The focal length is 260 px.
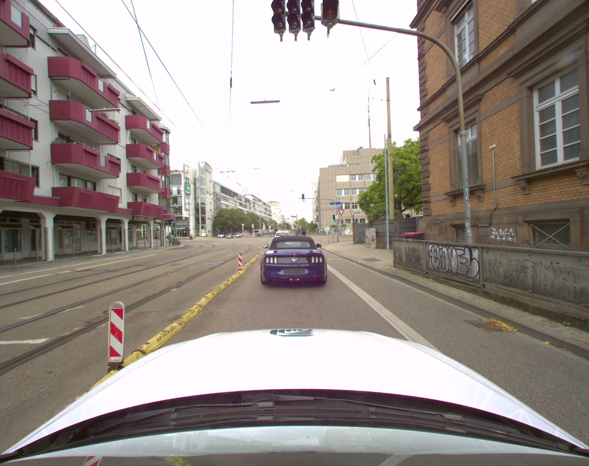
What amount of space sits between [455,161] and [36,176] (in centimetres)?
2263

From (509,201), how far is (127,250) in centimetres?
2792

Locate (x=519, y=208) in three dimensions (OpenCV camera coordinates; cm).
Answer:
(638, -68, 759)

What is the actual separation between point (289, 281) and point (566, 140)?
770cm

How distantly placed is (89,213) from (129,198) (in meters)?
5.74

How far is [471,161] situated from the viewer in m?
9.63

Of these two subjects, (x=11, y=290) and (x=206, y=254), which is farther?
(x=206, y=254)

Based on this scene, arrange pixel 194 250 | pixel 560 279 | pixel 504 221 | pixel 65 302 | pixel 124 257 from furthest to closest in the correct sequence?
pixel 194 250 > pixel 124 257 > pixel 504 221 > pixel 65 302 > pixel 560 279

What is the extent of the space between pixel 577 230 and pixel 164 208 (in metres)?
34.2

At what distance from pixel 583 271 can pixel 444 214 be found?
790 centimetres

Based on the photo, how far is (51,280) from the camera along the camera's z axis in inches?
360

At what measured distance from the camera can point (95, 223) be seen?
25.1 meters

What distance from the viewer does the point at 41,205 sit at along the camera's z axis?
598 inches

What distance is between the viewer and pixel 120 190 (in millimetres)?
23686

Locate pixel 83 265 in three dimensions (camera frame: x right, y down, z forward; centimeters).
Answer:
(-1167, 177, 1421)

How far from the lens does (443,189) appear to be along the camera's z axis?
1112cm

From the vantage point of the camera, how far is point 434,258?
712 centimetres

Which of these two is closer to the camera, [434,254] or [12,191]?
[434,254]

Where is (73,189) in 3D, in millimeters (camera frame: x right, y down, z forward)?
(-14234, -2760, 16464)

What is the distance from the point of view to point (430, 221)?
11.9 m

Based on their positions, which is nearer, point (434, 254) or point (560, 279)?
point (560, 279)

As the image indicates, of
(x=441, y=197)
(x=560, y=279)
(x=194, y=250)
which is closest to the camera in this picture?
(x=560, y=279)

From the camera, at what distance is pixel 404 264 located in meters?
8.87
